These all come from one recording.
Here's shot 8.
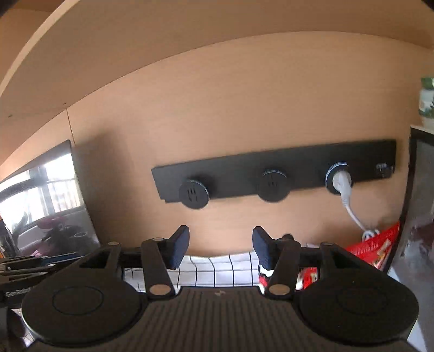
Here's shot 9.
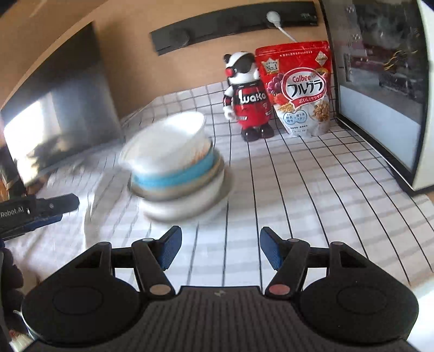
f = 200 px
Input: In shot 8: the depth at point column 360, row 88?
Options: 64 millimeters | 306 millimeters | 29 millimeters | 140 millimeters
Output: 306 millimeters
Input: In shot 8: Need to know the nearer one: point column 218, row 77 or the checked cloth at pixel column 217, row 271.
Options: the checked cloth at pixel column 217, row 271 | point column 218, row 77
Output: point column 218, row 77
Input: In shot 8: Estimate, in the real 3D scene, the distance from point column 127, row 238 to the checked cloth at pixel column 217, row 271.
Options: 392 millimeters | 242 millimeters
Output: 242 millimeters
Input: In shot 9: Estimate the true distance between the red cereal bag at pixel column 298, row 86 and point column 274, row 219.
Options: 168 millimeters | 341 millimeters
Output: 341 millimeters
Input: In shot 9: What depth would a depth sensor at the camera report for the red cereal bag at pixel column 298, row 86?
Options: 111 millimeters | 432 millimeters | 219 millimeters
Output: 432 millimeters
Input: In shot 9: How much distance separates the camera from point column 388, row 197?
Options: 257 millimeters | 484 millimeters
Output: 257 millimeters
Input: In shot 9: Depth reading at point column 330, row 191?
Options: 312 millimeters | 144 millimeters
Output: 312 millimeters
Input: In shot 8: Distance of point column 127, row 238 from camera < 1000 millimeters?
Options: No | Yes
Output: Yes
